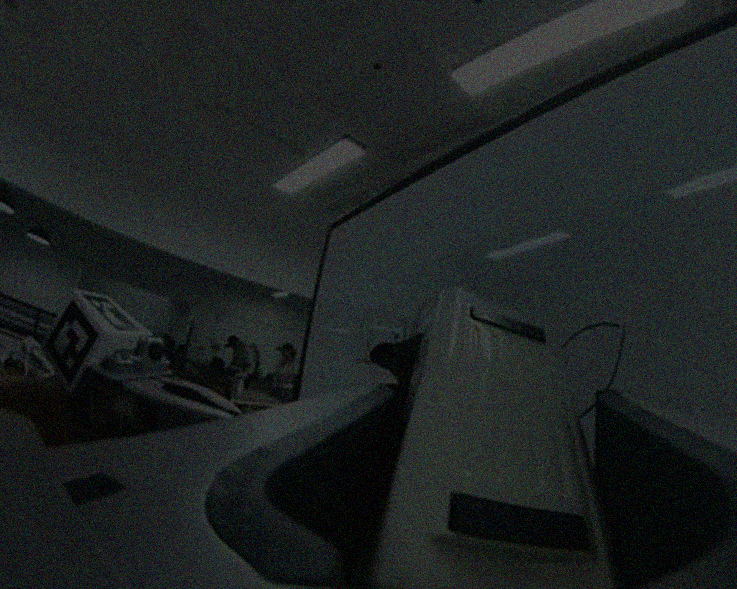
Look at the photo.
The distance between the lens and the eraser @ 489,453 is 0.08 meters.
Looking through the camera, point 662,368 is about 0.20 meters away.
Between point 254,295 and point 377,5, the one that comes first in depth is point 377,5.
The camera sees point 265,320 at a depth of 6.28 meters.
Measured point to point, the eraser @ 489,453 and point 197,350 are 6.58 meters apart.
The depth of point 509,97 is 2.49 meters.
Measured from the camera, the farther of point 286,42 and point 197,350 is point 197,350.
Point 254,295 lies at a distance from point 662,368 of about 6.38 meters.
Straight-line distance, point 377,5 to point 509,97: 1.36 meters.
